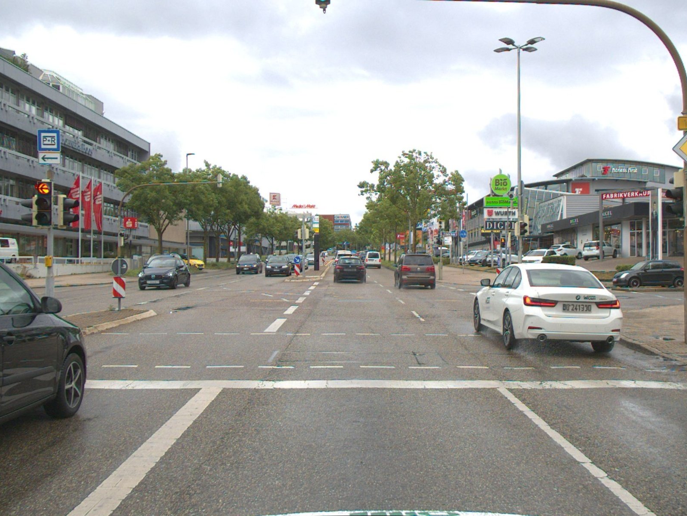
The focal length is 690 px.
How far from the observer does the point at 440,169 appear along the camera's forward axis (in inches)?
2368

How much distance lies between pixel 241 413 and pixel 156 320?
975 cm

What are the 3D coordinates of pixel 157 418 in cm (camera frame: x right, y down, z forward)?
(-172, 141, 648)

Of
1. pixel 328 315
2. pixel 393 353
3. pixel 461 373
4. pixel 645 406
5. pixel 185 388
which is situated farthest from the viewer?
pixel 328 315

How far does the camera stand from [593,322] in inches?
414

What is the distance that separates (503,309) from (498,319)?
0.31 m

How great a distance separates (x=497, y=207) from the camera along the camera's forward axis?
61.3m

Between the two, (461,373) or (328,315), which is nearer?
(461,373)

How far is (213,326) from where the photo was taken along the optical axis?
570 inches

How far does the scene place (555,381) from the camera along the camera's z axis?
862 cm

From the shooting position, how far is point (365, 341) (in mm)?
12167

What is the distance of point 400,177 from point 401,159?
4.85 ft

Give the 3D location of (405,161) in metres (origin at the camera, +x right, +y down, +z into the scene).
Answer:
(5.10, -7.58, 57.26)

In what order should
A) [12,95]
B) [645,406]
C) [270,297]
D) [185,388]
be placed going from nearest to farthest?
[645,406], [185,388], [270,297], [12,95]

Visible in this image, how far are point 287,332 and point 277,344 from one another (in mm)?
1944

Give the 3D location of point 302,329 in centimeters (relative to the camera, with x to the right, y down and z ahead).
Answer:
(-82, 138, 1411)

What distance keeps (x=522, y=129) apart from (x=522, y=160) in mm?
1309

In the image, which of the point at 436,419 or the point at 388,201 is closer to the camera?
the point at 436,419

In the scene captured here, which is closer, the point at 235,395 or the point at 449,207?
the point at 235,395

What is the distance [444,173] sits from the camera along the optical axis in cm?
5818

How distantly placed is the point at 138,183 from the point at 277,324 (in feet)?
152

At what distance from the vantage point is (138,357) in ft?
33.0

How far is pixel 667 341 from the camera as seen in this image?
12.0 m
